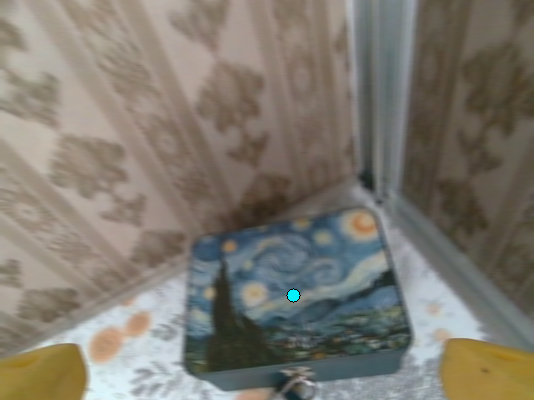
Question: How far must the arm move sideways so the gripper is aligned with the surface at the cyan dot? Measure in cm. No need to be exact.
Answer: 3 right

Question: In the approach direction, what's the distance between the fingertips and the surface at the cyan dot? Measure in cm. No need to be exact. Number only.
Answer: 17

